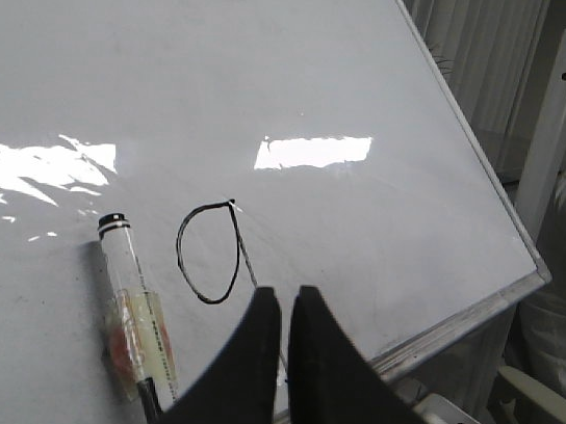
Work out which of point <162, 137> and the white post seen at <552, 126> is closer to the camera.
Point <162, 137>.
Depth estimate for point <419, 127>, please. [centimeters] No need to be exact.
Around 58 cm.
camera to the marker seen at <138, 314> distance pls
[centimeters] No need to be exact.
Around 24 cm.
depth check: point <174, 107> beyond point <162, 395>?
Yes.
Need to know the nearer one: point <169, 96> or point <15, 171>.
Point <15, 171>.
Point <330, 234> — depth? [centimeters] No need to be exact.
Around 39 cm.
